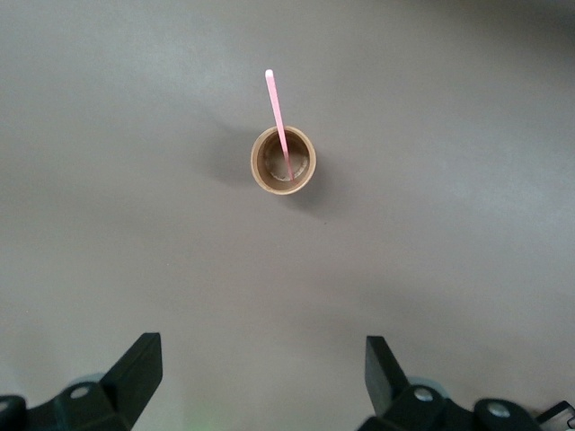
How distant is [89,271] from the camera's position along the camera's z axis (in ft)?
1.934

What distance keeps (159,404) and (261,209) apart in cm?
41.2

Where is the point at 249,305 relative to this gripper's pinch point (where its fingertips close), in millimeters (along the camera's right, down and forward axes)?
(-58, 92, 430)

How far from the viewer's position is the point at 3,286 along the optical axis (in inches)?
23.54

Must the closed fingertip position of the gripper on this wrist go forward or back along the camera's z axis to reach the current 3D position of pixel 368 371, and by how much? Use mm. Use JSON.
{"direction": "back", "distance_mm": 24}

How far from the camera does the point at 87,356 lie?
2.029 feet

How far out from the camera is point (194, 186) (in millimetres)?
560

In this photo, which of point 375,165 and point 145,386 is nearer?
point 145,386

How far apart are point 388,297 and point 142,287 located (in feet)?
1.376

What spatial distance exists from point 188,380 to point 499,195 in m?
0.619

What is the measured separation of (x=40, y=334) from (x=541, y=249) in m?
0.872

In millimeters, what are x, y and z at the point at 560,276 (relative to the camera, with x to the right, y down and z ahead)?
(450, 99, 573)

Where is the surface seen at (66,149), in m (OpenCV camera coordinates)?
(-0.358, -0.108, 0.553)

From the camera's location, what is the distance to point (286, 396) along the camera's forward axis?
24.58 inches

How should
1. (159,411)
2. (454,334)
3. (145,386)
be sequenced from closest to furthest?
(145,386), (454,334), (159,411)

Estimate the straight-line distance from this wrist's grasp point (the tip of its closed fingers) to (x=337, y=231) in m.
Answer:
0.415

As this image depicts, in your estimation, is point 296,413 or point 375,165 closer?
point 375,165

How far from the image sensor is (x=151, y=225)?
0.573 metres

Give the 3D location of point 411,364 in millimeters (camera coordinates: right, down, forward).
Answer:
(215, 259, 607)

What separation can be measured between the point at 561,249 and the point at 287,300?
0.461 metres

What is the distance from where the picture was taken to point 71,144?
0.552 m

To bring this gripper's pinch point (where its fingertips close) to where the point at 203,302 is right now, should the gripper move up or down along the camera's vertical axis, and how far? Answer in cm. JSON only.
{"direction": "down", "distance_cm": 8.6}

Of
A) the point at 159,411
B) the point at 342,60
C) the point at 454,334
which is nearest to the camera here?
the point at 342,60

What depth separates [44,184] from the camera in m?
0.564

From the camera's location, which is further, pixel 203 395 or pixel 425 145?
pixel 203 395

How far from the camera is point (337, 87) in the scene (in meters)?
0.528

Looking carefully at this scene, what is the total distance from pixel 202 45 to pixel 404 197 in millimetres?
390
